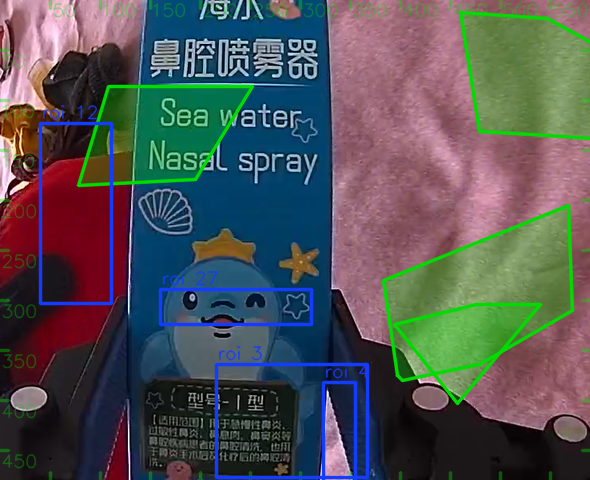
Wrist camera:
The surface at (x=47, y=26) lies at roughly 0.47 metres from the camera.
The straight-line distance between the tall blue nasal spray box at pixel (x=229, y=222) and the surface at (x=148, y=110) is 0.03 metres.
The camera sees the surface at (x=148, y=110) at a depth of 0.11 metres.
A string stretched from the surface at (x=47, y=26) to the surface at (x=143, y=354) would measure 0.52 metres.
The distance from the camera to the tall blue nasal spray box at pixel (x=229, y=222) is 0.11 metres.
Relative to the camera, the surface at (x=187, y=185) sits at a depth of 0.11 metres.
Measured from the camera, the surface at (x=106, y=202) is 0.17 metres away.
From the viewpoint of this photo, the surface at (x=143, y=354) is 0.10 metres away.
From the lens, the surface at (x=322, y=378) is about 0.11 metres away.
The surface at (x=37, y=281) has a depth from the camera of 0.16 metres.
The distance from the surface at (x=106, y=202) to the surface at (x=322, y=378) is 0.11 metres.
